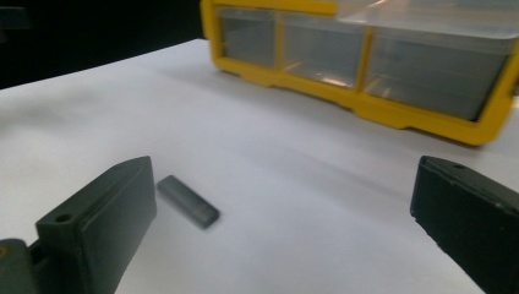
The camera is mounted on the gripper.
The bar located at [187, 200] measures 1.6 centimetres across.
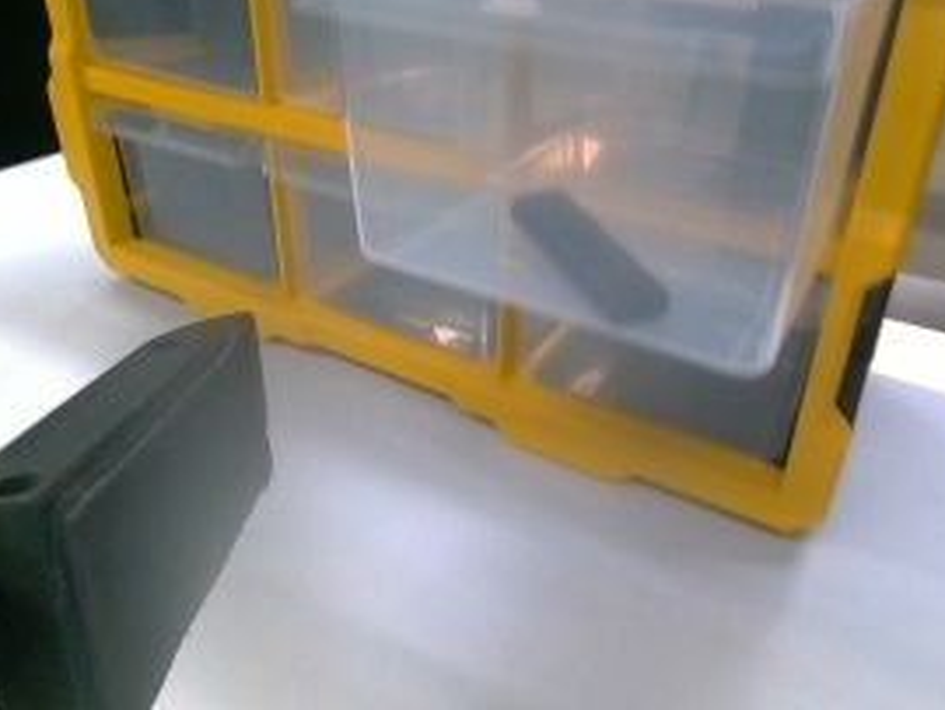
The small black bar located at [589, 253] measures 1.5 centimetres across.
